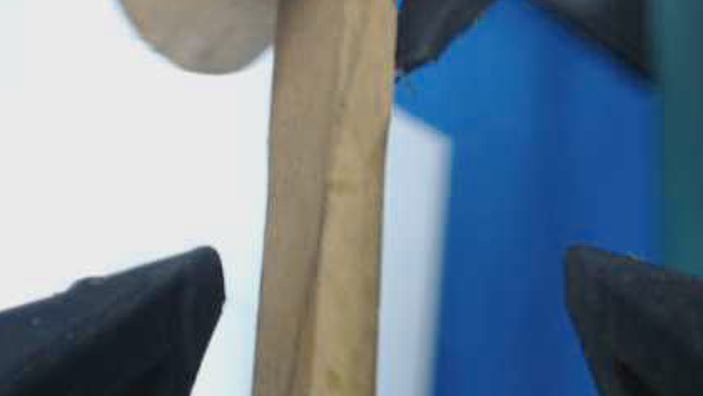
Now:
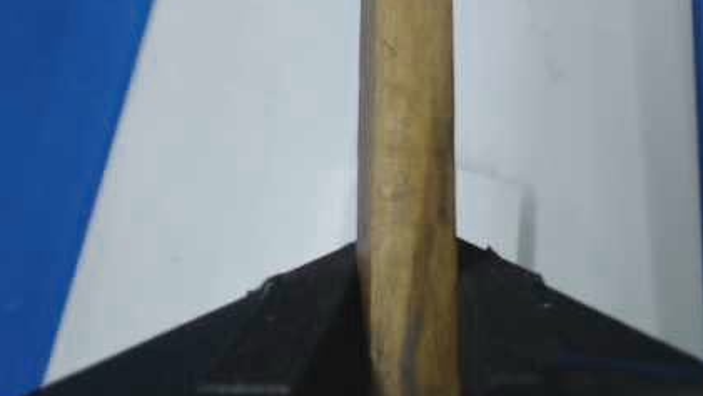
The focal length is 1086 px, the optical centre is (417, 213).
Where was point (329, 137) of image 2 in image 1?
[96, 238]
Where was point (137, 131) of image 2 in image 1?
out of view
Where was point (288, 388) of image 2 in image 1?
on the gripper
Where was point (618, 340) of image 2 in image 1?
on the gripper
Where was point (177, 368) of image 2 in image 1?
on the gripper
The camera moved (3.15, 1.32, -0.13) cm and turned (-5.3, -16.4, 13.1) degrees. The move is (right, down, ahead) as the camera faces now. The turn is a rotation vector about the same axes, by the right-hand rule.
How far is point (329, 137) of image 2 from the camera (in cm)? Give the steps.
In image 1: (96, 238)
Lens distortion: small
With the camera's turn undone = (96, 238) rotated by (5.3, 16.4, -13.1) degrees = (415, 173)
Shift in x = 415 − 329 = 86 px
Pixels from centre = 415 − 417 = -2 px
Depth = (focal length × move right − pixels from centre × move ahead) / shift = (1086 × 3.15 − (-2) × (-0.13)) / 86 = (3420.9 − 0.26) / 86 = 3420.64 / 86 = 39.8 cm
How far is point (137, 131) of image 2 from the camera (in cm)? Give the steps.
In image 1: out of view, so can't triangulate
Estimated depth ≈ 38.1 cm
